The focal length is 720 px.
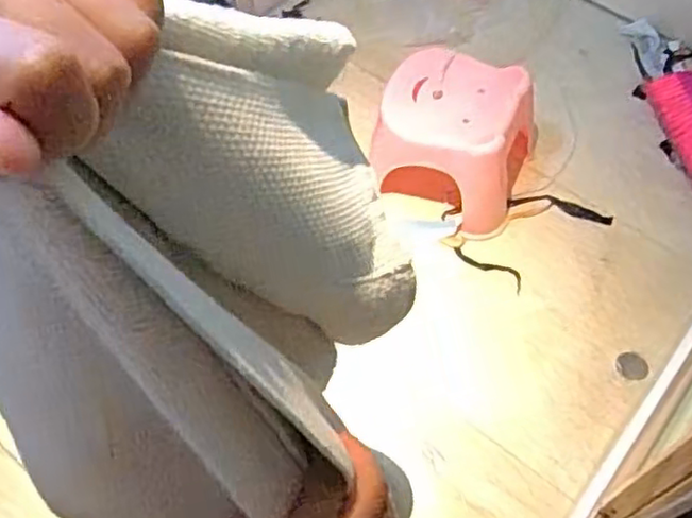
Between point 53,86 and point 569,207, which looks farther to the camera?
point 569,207

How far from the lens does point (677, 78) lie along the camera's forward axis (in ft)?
5.70

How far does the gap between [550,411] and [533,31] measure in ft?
3.22

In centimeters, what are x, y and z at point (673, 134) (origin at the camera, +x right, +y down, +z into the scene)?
(75.3, -28.7, 163.0)

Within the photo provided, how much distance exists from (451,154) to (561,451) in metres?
0.59

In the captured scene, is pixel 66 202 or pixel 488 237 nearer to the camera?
pixel 66 202

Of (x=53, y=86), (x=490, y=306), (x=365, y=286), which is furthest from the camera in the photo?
(x=490, y=306)

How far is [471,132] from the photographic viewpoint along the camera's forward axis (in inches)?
54.81

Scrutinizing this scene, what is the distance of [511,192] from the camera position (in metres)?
1.53

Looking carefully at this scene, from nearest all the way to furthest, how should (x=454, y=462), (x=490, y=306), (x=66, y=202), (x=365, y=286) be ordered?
(x=66, y=202)
(x=365, y=286)
(x=454, y=462)
(x=490, y=306)

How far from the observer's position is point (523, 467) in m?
1.29

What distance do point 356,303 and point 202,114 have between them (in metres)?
0.15

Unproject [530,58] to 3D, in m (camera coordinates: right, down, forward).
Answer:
(0.460, -0.499, 1.769)

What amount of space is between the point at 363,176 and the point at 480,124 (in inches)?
41.80

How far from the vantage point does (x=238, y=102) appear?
269 mm

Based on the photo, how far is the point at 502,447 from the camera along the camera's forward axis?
1315mm

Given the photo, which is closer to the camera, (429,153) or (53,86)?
(53,86)

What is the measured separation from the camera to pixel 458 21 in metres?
1.81

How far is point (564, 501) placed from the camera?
4.074 ft

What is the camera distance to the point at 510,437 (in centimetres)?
132.6

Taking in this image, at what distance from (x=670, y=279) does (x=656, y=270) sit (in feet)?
0.11

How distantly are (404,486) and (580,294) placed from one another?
91.2 cm

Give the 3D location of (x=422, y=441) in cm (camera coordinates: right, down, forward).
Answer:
(14.1, 33.6, 133.8)
